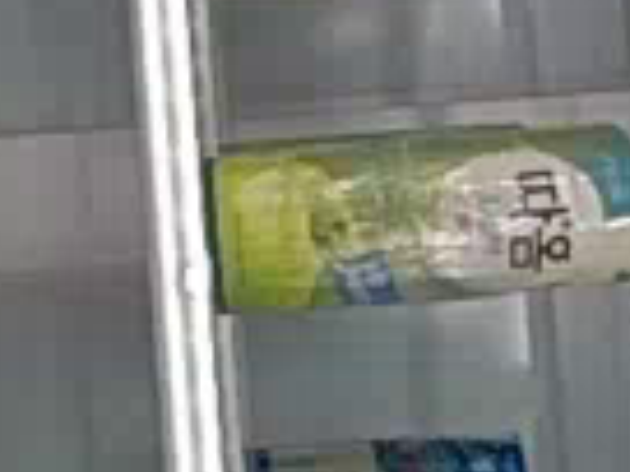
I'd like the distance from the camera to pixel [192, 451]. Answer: 28.4 centimeters
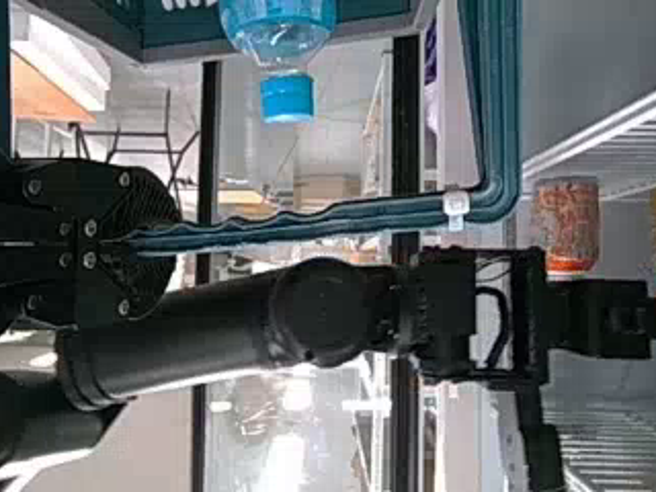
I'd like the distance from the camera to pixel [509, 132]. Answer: 17.9 centimeters
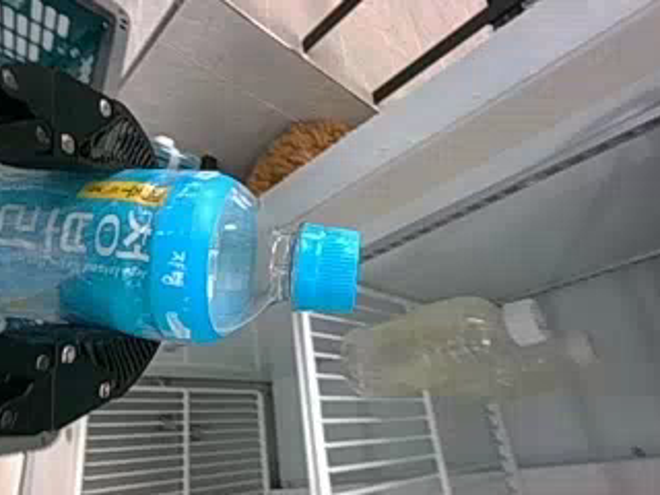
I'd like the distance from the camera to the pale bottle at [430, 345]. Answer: 32.8 centimeters
